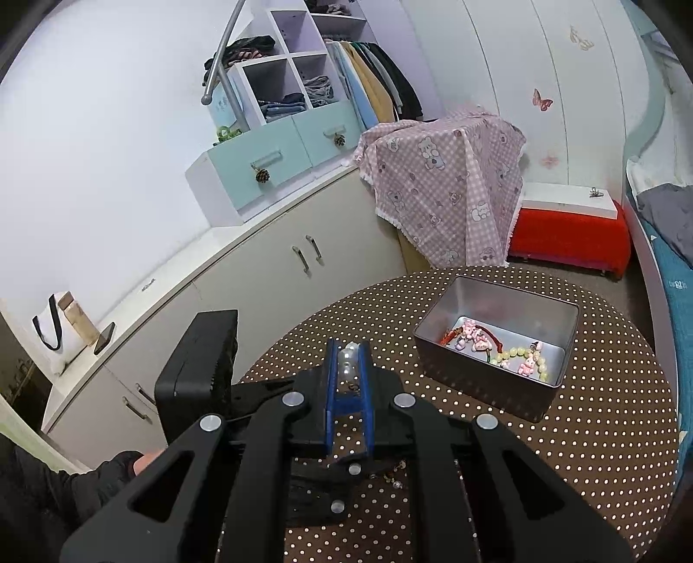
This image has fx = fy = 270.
Estimate the distance between the camera and pixel column 560, row 159. Report lengths in centimetres. Use a full sentence. Answer: The range from the camera to pixel column 560, row 159 is 100.2 cm.
I need to know: is pixel column 124, row 356 nearer the camera than pixel column 320, row 304 is? Yes or no? Answer: yes
Pixel column 195, row 230 further away than pixel column 276, row 167? Yes or no? Answer: yes
Is it pixel column 136, row 366 or pixel column 537, row 174 that's farther from the camera? Use a full sentence. Answer: Between pixel column 136, row 366 and pixel column 537, row 174, the one lying at greater depth is pixel column 537, row 174.
Report the point-to-point distance between pixel column 195, row 230 and pixel column 276, row 167. Report lengths in centimetres. Use a full sentence. Answer: The Euclidean distance from pixel column 195, row 230 to pixel column 276, row 167 measures 51.1 cm.
